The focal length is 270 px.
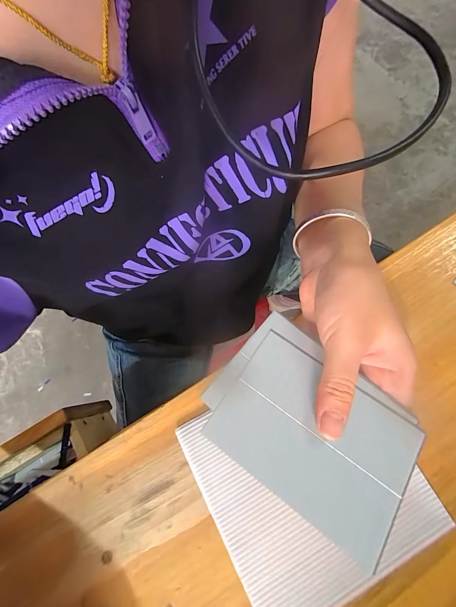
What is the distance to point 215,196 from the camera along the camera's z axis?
0.230m

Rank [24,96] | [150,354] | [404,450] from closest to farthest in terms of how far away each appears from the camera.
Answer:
[24,96]
[404,450]
[150,354]

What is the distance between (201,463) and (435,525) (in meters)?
0.181

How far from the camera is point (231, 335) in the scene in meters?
0.484

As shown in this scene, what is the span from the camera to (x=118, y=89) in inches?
5.41

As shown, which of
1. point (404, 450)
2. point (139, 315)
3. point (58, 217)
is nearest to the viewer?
point (404, 450)

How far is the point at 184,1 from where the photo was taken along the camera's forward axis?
0.137 metres

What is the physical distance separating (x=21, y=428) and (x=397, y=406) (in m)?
1.196

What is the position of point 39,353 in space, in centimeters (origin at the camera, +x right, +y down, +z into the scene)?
(-70.7, 18.8, 101.7)

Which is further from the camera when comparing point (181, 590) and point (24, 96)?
point (181, 590)

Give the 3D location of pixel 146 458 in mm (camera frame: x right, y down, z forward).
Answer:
(-67, 127, 222)

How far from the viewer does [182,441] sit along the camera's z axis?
0.224 meters

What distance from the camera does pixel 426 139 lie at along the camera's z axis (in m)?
1.310

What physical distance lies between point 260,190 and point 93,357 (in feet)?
3.325

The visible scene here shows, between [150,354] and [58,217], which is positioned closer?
[58,217]

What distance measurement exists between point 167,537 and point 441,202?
1536mm

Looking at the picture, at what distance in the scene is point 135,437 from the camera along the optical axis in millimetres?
227

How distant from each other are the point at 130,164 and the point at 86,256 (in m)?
0.079

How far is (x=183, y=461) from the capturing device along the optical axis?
220mm

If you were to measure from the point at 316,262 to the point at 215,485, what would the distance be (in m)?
0.190

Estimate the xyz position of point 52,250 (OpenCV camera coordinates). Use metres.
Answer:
(-0.129, -0.039, 0.199)

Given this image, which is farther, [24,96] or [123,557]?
[123,557]

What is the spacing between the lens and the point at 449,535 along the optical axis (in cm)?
20.2
